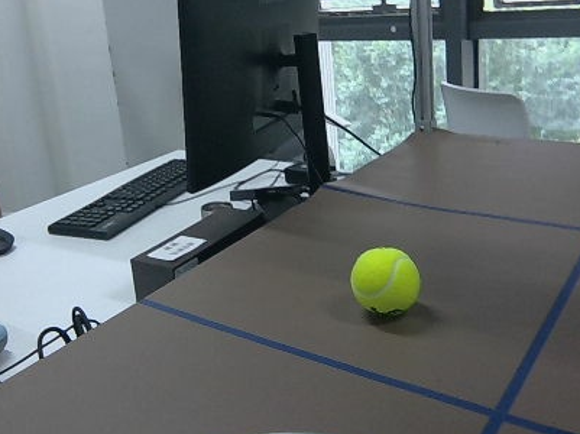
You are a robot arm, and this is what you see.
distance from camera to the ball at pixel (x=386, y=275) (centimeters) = 65
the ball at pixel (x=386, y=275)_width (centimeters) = 7
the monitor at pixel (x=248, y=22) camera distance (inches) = 43
